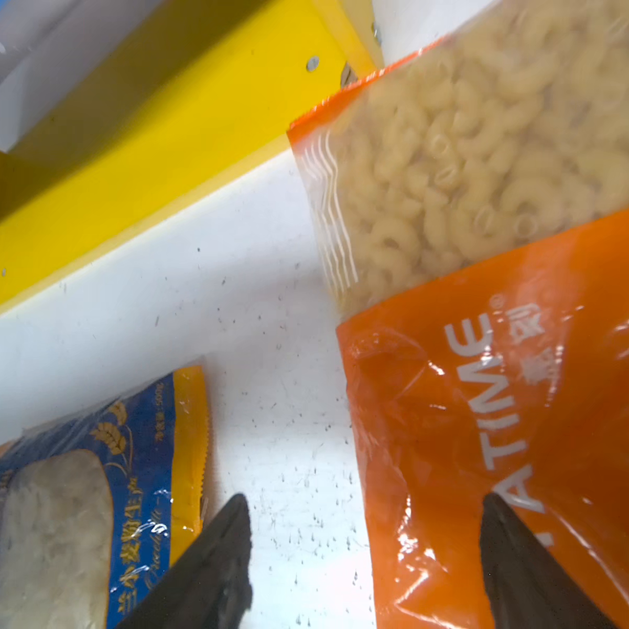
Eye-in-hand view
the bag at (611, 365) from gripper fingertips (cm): 9
